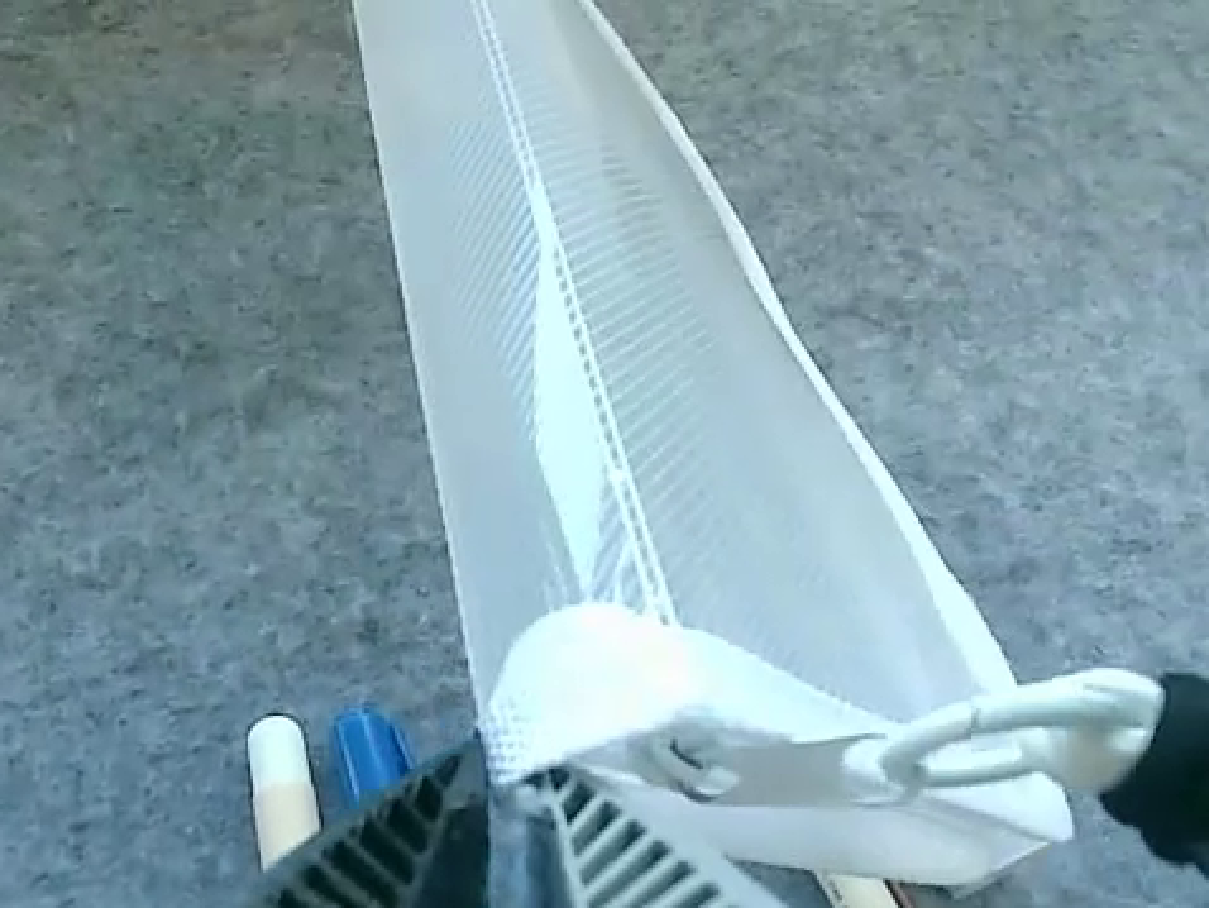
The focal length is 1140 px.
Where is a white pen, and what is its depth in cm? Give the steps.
Position in the image: (282, 785)
Endpoints: (251, 794), (312, 786)
Apparent size = √((312 − 251)² + (794 − 786)²) = 62 px
Actual size ≈ 1.2 cm
Depth = focal length × actual size / apparent size = 1140 × 1.2 / 62 = 22.1 cm
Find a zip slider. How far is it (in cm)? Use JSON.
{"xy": [691, 754], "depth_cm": 12.4}
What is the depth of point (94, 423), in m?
0.276
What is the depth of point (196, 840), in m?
0.225
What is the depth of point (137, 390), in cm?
28.1
